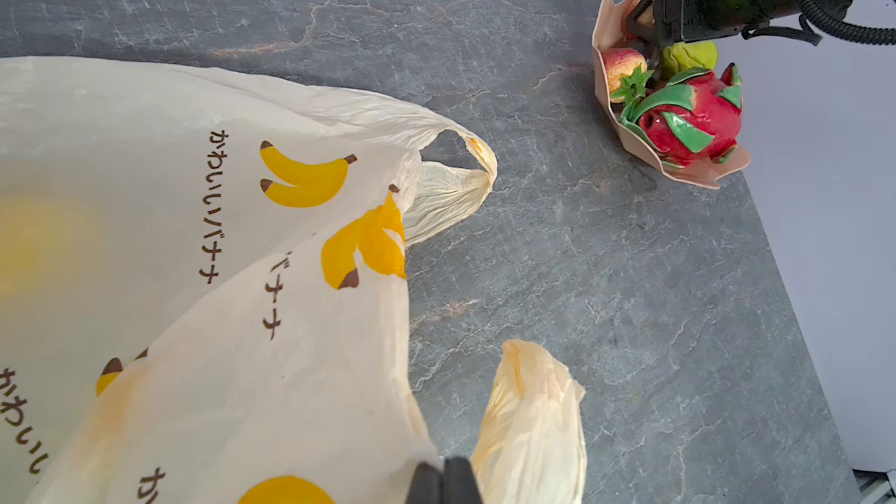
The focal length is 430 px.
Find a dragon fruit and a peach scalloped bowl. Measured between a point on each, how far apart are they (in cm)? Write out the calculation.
Dragon fruit: pixel (689, 119), depth: about 45.9 cm
Peach scalloped bowl: pixel (702, 175), depth: about 49.7 cm
Gap across the image: about 6.3 cm
Depth gap = 49.7 - 45.9 = 3.8 cm
Straight-line distance = sqrt(gap across the image^2 + depth gap^2) = sqrt(6.3^2 + 3.8^2) = 7.4 cm
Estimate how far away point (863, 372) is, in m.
0.56
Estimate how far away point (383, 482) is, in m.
0.10
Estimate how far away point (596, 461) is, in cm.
38.4
